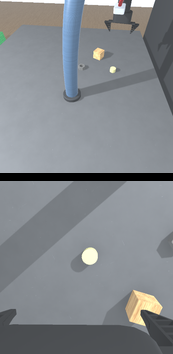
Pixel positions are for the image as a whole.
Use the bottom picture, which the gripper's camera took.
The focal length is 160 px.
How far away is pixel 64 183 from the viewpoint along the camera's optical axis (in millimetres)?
323

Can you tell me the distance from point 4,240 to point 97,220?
0.699 feet

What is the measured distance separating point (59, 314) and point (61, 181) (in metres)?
0.307

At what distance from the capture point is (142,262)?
356 mm

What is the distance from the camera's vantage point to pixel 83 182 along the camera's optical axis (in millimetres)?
319

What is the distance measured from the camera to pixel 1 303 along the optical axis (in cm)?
40.6

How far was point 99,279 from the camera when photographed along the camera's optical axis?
1.224 feet

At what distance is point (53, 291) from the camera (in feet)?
1.274

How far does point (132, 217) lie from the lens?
0.331 metres

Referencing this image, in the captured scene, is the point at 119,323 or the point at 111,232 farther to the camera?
the point at 119,323

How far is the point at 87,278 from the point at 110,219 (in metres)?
0.144

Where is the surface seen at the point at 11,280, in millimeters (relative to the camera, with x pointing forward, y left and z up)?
(387, 182, -31)

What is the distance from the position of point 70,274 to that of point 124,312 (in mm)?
165

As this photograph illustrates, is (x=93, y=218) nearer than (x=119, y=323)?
Yes

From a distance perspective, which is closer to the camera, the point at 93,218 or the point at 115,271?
the point at 93,218

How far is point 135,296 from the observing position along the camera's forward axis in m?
0.347

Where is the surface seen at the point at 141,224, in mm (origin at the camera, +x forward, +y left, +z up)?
(334, -117, 93)

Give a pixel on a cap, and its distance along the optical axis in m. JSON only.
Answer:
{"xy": [89, 256], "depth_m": 0.335}

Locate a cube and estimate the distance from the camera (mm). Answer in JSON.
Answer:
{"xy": [141, 303], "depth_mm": 326}
